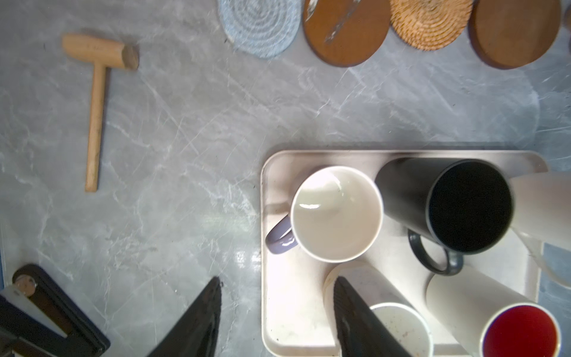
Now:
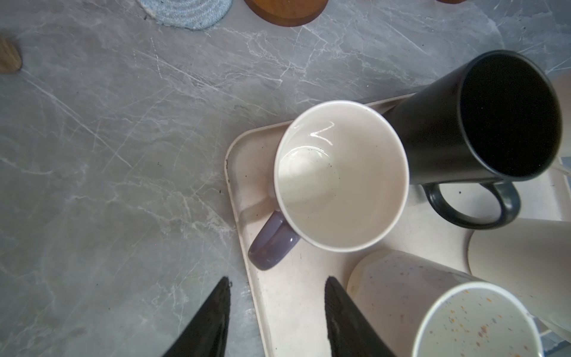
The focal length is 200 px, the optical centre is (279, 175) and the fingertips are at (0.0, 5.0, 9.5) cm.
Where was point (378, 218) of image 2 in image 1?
[355, 244]
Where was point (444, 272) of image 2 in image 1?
[388, 291]
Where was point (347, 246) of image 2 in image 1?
[326, 258]
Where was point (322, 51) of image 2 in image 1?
[359, 94]
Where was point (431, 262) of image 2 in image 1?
[387, 282]
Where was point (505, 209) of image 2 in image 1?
[450, 265]
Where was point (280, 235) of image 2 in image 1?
[288, 234]
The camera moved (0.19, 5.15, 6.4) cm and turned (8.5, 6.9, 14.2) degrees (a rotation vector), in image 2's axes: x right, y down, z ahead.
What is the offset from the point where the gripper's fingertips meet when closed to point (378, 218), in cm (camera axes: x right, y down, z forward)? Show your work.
In image 1: (355, 244)
Lens distortion: small, but non-square pixels can throw off triangulation
Depth ≈ 13.7 cm
Right of the camera = (x - centre x) × depth / focal length = (378 - 279) × 13.7 / 200 = 6.8 cm
Down from the camera = (y - centre y) × depth / focal length = (218 - 175) × 13.7 / 200 = 2.9 cm
From the fingertips = (right, down, depth) - fingertips = (6.8, 2.9, 13.7) - (0.0, 5.0, 9.5) = (6.8, -2.1, 4.2) cm
Is that point where the fingertips would close? no
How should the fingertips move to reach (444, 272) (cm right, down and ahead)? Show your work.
In image 1: (388, 291)
Lens distortion: small
Without the rotation = (388, 291) rotated by (-8.5, -6.9, -14.2) degrees = (395, 295)
Disparity in x = 395 - 444 = -49 px
Pixels from centre = 395 - 279 = 116 px
Depth = (focal length × move right - pixels from centre × move ahead) / disparity = (200 × 0.19 - 116 × 6.4) / (-49) = (38 - 742.4) / (-49) = -704.4 / (-49) = 14.4 cm
Right of the camera ≈ 11.9 cm
Down from the camera ≈ 6.6 cm
From the fingertips = (right, down, depth) - fingertips = (11.9, 6.6, 14.4) - (0.0, 5.0, 9.5) = (11.9, 1.6, 4.9) cm
Is that point where the fingertips would close? no
